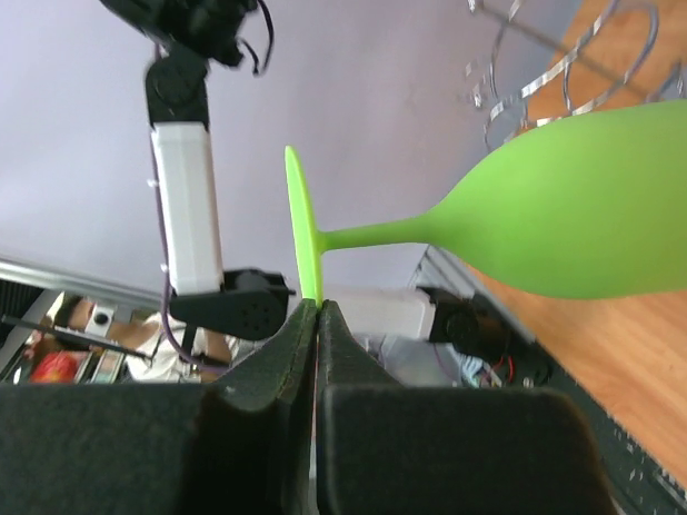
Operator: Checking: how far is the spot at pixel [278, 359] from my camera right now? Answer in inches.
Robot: I'd estimate 3.7 in.
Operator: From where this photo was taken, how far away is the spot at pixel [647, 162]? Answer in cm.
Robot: Estimated at 13.0 cm.
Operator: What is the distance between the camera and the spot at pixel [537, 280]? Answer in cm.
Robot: Approximately 15.0 cm.
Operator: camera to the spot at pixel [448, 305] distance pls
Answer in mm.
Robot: I'd say 568 mm.
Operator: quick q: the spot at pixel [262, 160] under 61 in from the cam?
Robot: Yes.
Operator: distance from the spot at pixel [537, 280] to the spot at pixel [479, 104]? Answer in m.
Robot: About 0.729 m apart.
